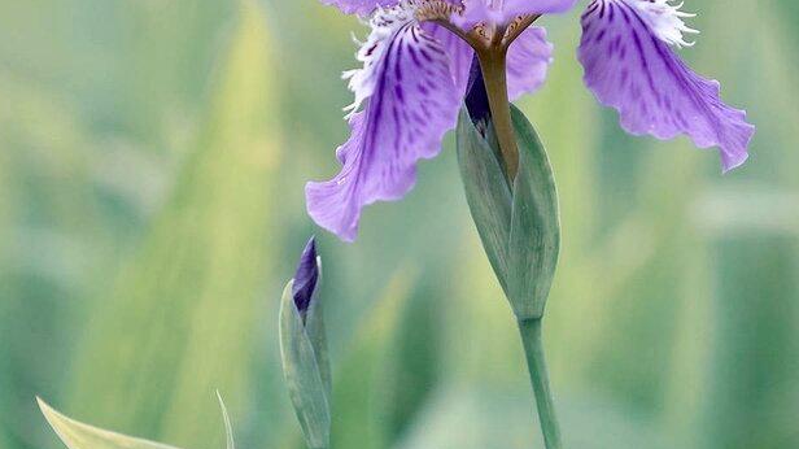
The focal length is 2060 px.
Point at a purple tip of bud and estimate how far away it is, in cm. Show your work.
Position in the image: (306, 278)
Edge pixels: (301, 315), (311, 236)
Apparent size = √((311 − 301)² + (315 − 236)²) = 80 px
Actual size ≈ 1.8 cm
Distance from the camera = focal length × actual size ÷ apparent size = 2060 × 1.8 ÷ 80 = 46.4 cm
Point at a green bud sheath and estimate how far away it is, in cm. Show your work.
Position in the image: (514, 212)
Edge pixels: (462, 105), (537, 318)
Apparent size = √((537 − 462)² + (318 − 105)²) = 226 px
Actual size ≈ 5.0 cm
Distance from the camera = focal length × actual size ÷ apparent size = 2060 × 5.0 ÷ 226 = 45.6 cm
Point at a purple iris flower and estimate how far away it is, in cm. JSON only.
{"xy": [487, 0], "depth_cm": 47.4}
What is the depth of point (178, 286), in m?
0.681
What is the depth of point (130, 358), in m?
0.679
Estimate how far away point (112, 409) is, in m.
0.679
